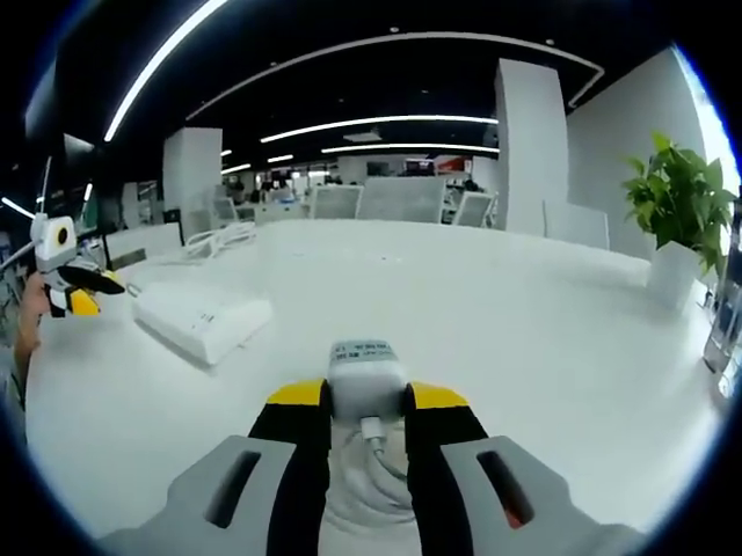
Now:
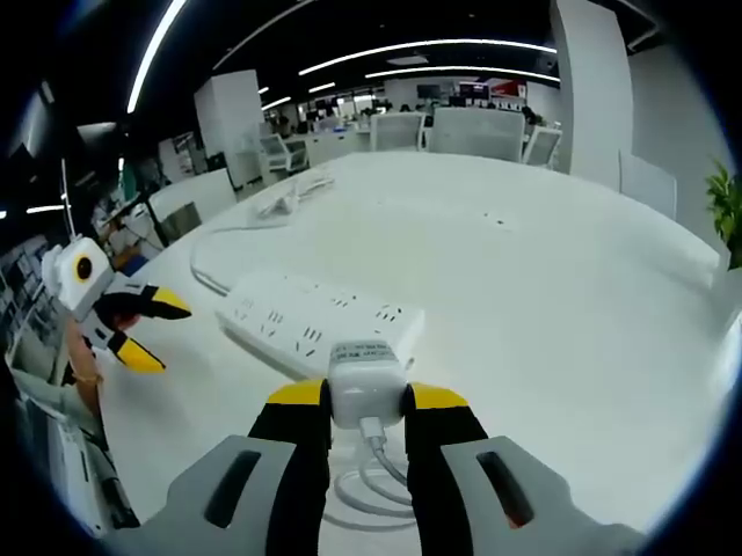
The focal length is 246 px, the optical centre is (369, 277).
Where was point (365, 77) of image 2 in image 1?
[322, 151]
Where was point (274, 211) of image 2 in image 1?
[201, 253]
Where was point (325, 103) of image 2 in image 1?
[280, 174]
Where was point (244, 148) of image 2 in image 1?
[198, 208]
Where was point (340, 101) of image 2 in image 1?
[295, 175]
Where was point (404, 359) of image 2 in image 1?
[243, 333]
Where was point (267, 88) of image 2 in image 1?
[230, 151]
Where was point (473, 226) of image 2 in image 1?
[357, 263]
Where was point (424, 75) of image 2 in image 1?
[376, 153]
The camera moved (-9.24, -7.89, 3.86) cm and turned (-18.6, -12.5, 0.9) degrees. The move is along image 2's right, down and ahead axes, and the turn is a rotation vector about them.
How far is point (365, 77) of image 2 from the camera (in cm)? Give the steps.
In image 1: (322, 151)
Lens distortion: too large to triangulate
Depth ≈ 368.7 cm
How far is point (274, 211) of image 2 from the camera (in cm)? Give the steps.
In image 1: (201, 253)
Lens distortion: too large to triangulate
Depth ≈ 50.3 cm
